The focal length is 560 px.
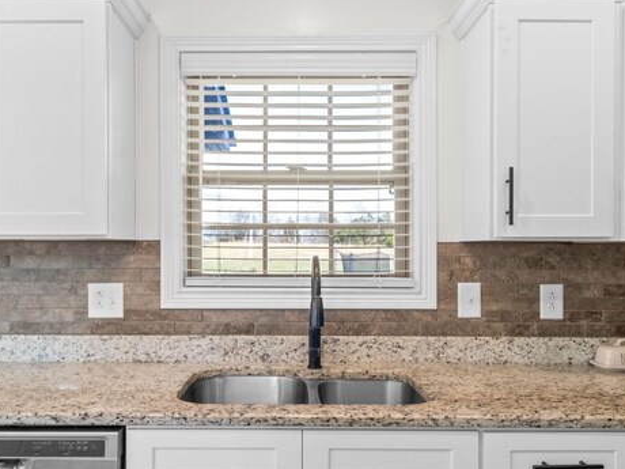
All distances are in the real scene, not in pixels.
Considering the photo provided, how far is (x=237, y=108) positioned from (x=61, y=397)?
4.10ft

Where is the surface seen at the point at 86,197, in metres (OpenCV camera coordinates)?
(-0.74, -0.12, 1.82)

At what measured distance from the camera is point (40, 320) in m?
2.11

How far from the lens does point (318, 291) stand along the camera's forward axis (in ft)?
6.38

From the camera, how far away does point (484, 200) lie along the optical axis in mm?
1894

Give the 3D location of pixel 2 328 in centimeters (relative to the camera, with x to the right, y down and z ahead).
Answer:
(-119, 36, 210)

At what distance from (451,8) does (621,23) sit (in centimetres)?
61

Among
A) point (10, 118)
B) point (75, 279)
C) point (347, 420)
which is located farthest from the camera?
point (75, 279)

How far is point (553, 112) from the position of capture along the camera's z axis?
1846 millimetres

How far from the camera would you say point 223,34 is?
2.17 m

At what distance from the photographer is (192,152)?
7.26 ft

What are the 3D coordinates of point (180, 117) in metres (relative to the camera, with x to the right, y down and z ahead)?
(-0.52, -0.46, 2.18)

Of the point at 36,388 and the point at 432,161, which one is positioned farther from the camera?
the point at 432,161

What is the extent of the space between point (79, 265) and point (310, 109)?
3.58 ft

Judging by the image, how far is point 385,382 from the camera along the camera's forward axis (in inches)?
77.7

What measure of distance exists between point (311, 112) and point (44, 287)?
124cm

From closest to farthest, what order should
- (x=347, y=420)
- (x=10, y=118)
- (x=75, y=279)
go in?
(x=347, y=420), (x=10, y=118), (x=75, y=279)

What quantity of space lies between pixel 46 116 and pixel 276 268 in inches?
38.9

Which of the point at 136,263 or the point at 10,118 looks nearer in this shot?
the point at 10,118

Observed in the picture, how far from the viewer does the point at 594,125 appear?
1849mm

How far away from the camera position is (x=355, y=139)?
2.24m

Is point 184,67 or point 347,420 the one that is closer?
point 347,420

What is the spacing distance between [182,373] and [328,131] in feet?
3.52
